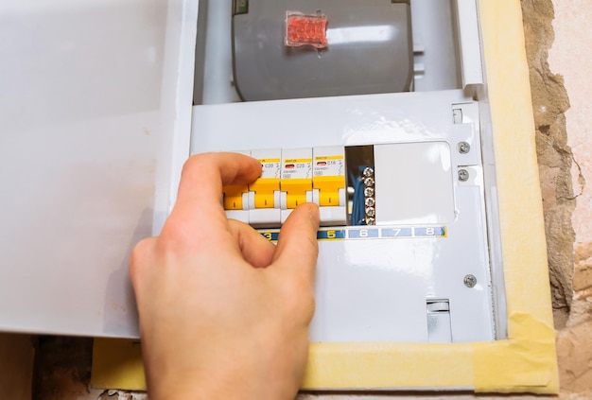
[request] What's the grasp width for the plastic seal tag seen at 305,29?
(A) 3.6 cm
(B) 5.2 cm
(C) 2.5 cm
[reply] C
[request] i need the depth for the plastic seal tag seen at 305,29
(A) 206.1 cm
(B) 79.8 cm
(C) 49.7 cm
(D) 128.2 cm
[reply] C
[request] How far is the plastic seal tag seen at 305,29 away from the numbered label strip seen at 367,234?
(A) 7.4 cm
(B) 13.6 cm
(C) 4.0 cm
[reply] B
